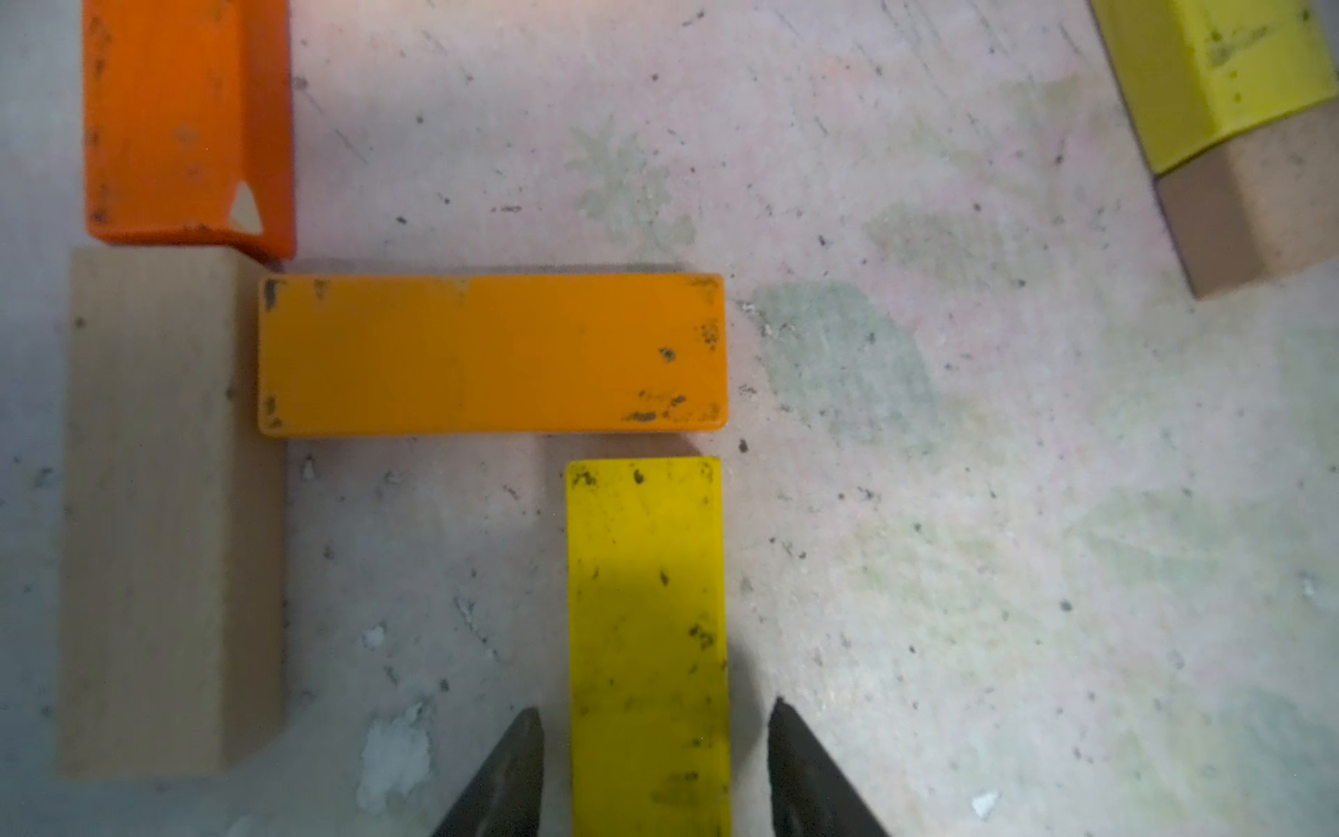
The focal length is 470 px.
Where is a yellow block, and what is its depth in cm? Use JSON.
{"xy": [646, 615], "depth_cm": 8.4}
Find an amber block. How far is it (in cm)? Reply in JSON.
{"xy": [492, 356], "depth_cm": 8.6}
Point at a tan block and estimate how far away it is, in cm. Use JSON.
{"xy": [155, 508], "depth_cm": 8.1}
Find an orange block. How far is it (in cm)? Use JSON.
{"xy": [174, 122], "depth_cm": 8.4}
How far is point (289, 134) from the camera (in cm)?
9.7
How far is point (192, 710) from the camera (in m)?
0.080
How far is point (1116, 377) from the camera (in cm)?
10.7
